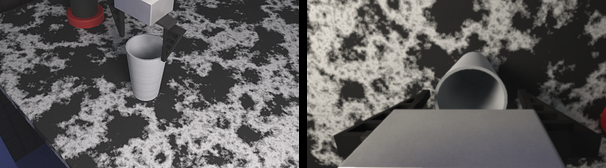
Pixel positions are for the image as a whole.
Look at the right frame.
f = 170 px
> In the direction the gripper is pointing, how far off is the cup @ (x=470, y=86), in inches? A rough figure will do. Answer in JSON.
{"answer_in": 4}
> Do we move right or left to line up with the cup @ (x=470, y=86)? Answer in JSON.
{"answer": "left"}
